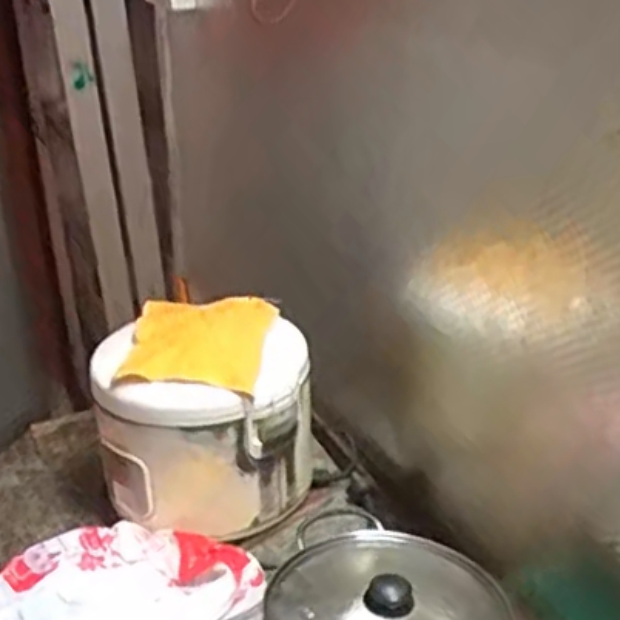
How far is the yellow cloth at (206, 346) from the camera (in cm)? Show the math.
Endpoints: (114, 382), (278, 309)
Actual size ≈ 21.3 cm
Apparent size = √((278 - 114)² + (382 - 309)²) = 180 px
Focal length ≈ 870 px
Distance = focal length × actual size / apparent size = 870 × 21.3 / 180 = 103.0 cm
